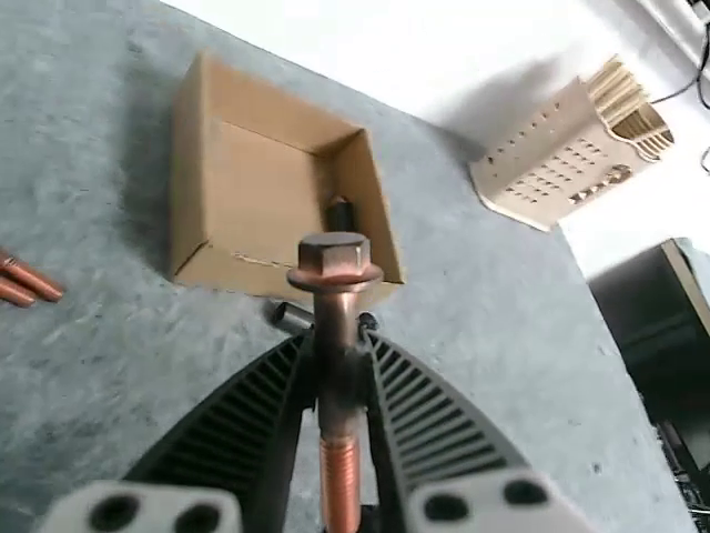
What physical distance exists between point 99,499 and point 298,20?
0.47 meters

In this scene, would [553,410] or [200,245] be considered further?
[553,410]

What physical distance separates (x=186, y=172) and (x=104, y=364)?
12.4 cm

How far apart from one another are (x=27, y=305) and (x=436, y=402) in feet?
0.77

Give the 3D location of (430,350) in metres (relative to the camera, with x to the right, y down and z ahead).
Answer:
(0.064, 0.071, 0.420)

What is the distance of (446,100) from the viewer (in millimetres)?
598

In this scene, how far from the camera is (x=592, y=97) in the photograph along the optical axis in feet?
1.78

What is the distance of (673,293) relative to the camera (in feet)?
3.74

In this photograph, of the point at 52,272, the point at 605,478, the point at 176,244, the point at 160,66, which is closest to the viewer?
the point at 52,272

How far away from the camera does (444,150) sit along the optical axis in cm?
61.8

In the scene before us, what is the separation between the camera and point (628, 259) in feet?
3.50

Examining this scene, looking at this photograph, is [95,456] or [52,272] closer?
[95,456]

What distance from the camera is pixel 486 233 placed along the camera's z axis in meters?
0.58

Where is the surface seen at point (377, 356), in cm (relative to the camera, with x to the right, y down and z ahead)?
(0.5, 2.0, 11.0)

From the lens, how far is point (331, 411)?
11.1 centimetres

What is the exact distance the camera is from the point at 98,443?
23.9 centimetres

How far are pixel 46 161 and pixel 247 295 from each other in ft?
0.47

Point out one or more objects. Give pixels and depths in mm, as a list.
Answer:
- copper bolt (334, 265): 110 mm
